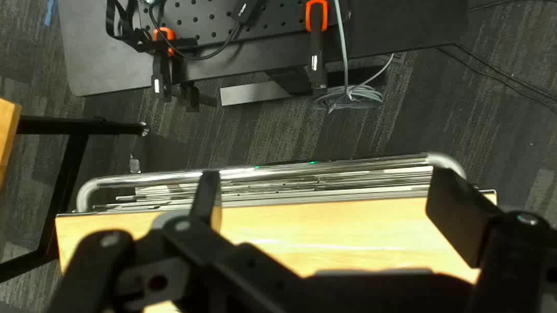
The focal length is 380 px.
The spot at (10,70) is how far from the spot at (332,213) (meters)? about 1.73 meters
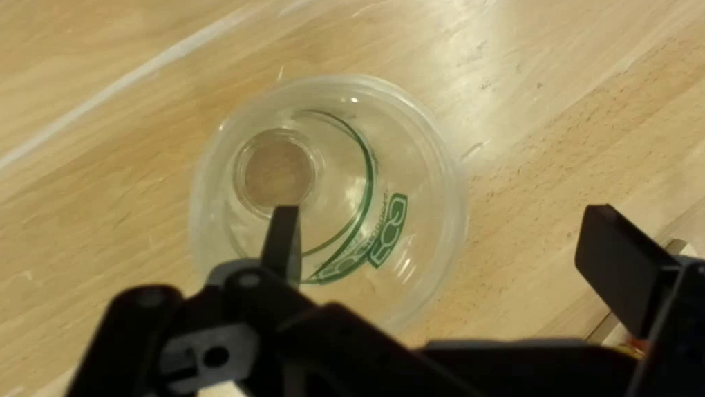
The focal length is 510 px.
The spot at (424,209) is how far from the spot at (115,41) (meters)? about 0.19 meters
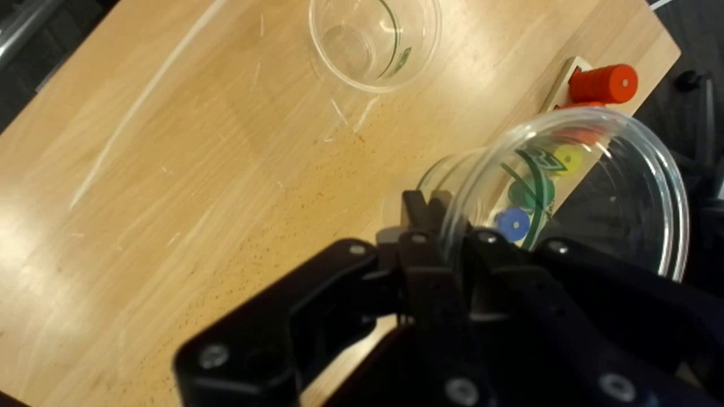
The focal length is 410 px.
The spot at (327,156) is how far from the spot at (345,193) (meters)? about 0.04 meters
